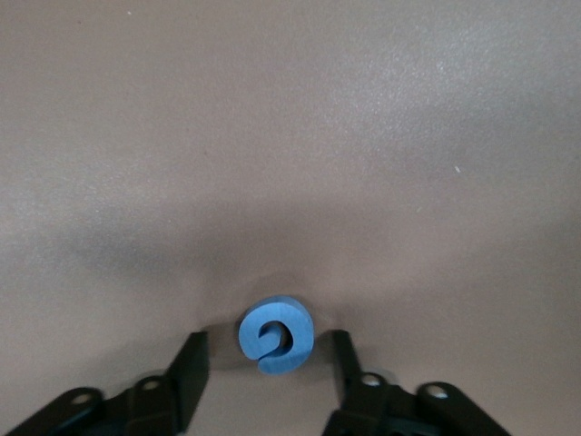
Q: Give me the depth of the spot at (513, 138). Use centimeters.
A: The camera is 14.3 centimeters from the spot at (513, 138).
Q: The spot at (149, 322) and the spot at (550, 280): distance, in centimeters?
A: It comes to 17.6 centimeters.
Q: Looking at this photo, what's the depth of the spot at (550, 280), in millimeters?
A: About 149 millimeters from the camera.
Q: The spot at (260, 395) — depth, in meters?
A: That's 0.160 meters.
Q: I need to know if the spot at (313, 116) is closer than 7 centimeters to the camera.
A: No.
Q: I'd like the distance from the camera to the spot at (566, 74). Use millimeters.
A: 139 millimeters from the camera.
